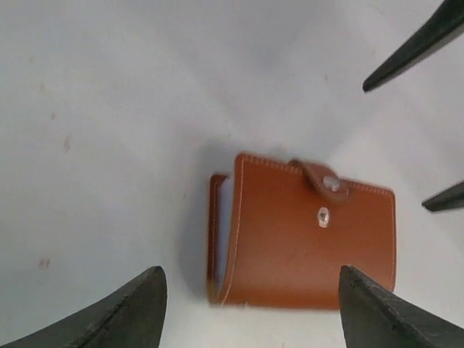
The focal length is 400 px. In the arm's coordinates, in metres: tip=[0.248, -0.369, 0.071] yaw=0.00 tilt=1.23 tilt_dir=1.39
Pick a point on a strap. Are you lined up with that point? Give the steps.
Strap: at (332, 188)
Spot straight below the gripper: (196, 296)
Gap right in the image ~ 0.061 m
Gap up in the image ~ 0.056 m
Image right, in the arm's axes = (cos(yaw), sin(yaw)) = (cos(0.00), sin(0.00)) = (1.000, 0.000)
Image up, in the arm's axes = (-sin(yaw), cos(yaw)) = (0.000, 1.000)
Move = gap right * image right + gap up * image up = 0.061 * (1.000, 0.000) + 0.056 * (0.000, 1.000) = (0.061, 0.056) m
Target = tip + move = (0.248, -0.369) + (0.061, 0.056) = (0.309, -0.313) m
Distance to move = sqrt(0.061**2 + 0.056**2) = 0.083 m
Lined up (within 0.02 m)? 0.083 >= 0.02, so no
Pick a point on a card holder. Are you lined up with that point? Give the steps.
Card holder: at (307, 219)
Spot straight below the gripper: (196, 296)
Gap right in the image ~ 0.050 m
Gap up in the image ~ 0.039 m
Image right, in the arm's axes = (cos(yaw), sin(yaw)) = (cos(0.00), sin(0.00)) = (1.000, 0.000)
Image up, in the arm's axes = (-sin(yaw), cos(yaw)) = (0.000, 1.000)
Move = gap right * image right + gap up * image up = 0.050 * (1.000, 0.000) + 0.039 * (0.000, 1.000) = (0.050, 0.039) m
Target = tip + move = (0.248, -0.369) + (0.050, 0.039) = (0.298, -0.330) m
Distance to move = sqrt(0.050**2 + 0.039**2) = 0.063 m
Lined up (within 0.02 m)? 0.063 >= 0.02, so no
